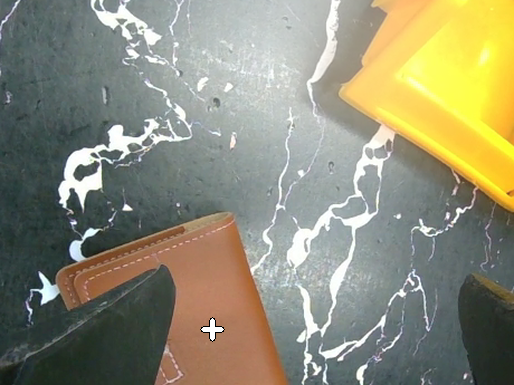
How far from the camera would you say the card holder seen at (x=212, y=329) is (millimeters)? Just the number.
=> 220
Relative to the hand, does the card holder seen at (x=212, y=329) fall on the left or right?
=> left
